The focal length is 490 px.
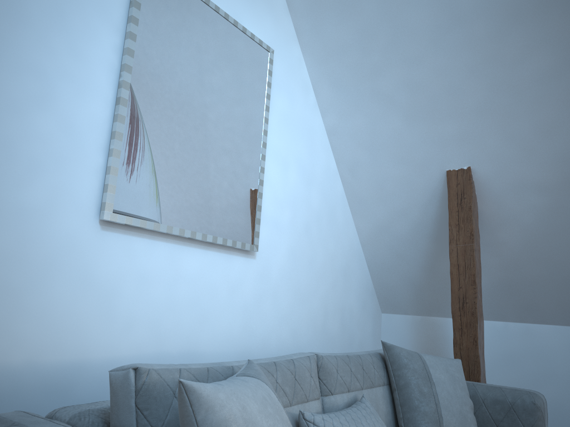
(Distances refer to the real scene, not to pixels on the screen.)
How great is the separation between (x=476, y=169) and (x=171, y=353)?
2.08 metres

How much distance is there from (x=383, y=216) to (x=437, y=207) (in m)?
0.40

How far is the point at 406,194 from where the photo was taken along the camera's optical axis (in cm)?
335

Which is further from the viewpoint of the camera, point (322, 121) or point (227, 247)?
point (322, 121)

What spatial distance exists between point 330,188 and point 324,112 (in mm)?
520

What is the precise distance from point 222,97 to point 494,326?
2500 mm

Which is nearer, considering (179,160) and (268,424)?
(268,424)

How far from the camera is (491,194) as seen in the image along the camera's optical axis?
3.06 metres

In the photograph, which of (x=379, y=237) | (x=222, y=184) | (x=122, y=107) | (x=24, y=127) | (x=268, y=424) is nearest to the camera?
(x=268, y=424)

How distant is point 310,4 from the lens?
301 cm

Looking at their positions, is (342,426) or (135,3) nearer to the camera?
(342,426)

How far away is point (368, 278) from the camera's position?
3.85 metres

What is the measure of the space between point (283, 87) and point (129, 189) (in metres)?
1.36

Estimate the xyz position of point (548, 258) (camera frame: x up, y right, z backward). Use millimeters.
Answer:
(-284, 1648, -3093)

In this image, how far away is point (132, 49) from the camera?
6.69 feet

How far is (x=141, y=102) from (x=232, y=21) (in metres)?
0.81

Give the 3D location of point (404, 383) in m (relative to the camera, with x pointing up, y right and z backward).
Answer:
(-0.81, 0.57, -2.36)

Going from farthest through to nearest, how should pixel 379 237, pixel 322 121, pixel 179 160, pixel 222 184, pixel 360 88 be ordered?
pixel 379 237
pixel 322 121
pixel 360 88
pixel 222 184
pixel 179 160

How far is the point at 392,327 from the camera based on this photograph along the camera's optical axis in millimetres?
3939

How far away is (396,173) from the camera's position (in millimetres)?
3308

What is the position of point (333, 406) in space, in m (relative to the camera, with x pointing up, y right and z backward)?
(-0.79, 0.20, -2.03)

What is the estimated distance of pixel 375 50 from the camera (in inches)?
117

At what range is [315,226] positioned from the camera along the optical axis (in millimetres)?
3229
